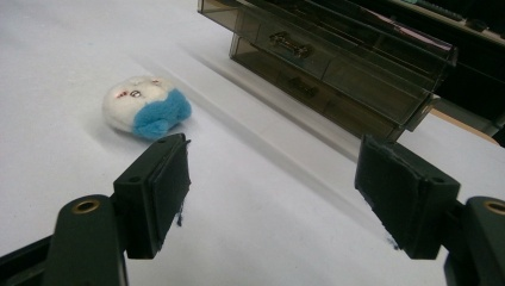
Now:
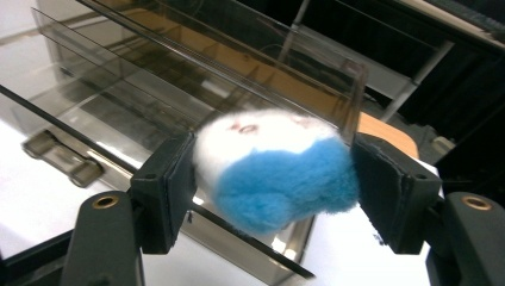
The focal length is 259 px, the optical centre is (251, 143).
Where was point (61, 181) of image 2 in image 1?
[238, 95]
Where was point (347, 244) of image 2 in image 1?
hidden
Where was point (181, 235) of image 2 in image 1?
[314, 138]
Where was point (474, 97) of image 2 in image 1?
out of view
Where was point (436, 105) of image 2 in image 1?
out of view
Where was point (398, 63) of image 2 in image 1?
[476, 105]
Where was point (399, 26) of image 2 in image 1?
[479, 67]
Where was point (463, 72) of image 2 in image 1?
out of view
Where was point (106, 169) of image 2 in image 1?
[312, 51]
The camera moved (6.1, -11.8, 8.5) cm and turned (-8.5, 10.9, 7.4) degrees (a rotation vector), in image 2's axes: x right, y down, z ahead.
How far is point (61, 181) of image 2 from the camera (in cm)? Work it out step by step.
Same point in image 1: (238, 95)
Lens distortion: small
Corrected for the turn = (238, 95) rotated by (8.5, -10.9, -7.4) degrees = (177, 57)
Parallax in y = 57 - 181 = -124 px
Pixels from centre = 57 - 143 = -86 px
Depth = (focal length * move down - pixels from centre * move ahead) / parallax = (259 * (-11.8) - (-86) * 8.5) / (-124) = (-3056.2 - (-731)) / (-124) = -2325.2 / (-124) = 18.8 cm
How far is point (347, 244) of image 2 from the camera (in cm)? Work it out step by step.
Same point in image 1: hidden, so can't triangulate
Depth ≈ 22.6 cm
